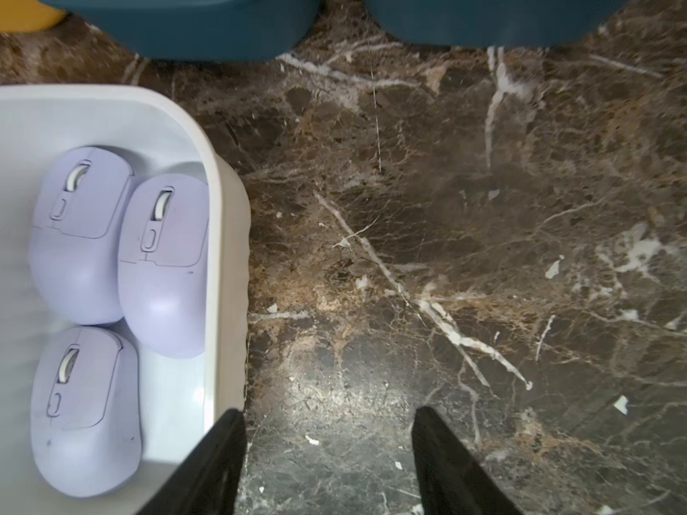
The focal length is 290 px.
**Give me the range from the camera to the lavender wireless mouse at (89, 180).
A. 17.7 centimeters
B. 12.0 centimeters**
A.

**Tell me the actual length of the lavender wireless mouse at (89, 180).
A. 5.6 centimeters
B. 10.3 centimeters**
B.

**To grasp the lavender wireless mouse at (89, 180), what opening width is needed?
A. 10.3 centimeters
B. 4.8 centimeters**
B.

